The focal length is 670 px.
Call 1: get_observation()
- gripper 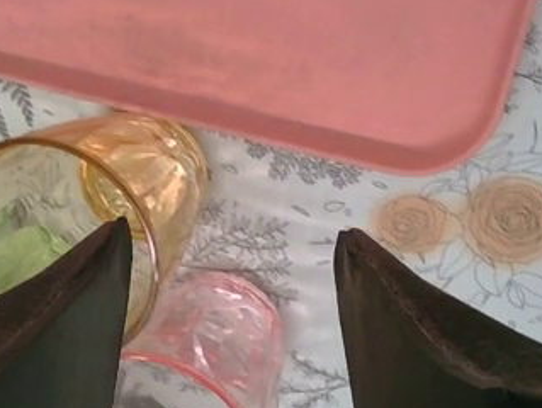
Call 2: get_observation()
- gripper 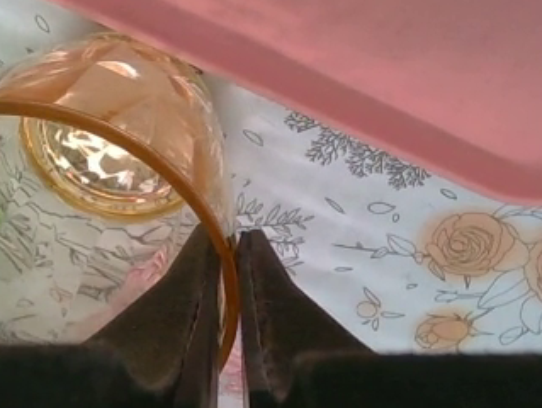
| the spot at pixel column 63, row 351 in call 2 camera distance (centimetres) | 3.5 |
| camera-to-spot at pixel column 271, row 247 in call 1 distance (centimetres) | 31.0 |
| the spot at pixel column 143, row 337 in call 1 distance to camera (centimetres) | 25.1 |
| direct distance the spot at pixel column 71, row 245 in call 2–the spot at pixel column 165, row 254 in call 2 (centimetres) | 3.2 |
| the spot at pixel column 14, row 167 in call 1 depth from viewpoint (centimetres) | 24.4 |
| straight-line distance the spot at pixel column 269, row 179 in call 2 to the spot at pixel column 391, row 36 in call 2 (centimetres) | 6.2 |
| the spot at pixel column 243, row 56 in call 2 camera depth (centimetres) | 19.6 |
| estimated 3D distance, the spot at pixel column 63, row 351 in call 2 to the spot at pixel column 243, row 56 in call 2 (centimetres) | 16.9 |
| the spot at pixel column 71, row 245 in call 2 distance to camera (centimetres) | 23.0 |
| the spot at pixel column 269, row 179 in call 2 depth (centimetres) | 22.2 |
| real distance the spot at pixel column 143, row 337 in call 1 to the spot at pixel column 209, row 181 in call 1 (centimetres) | 8.3 |
